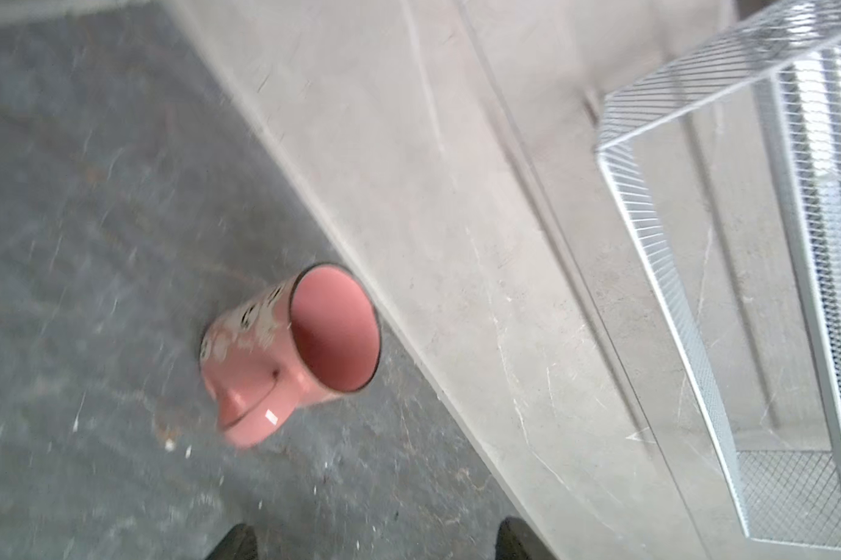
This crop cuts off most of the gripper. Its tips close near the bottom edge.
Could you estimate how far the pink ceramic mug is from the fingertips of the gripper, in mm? 163
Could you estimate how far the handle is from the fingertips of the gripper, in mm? 155
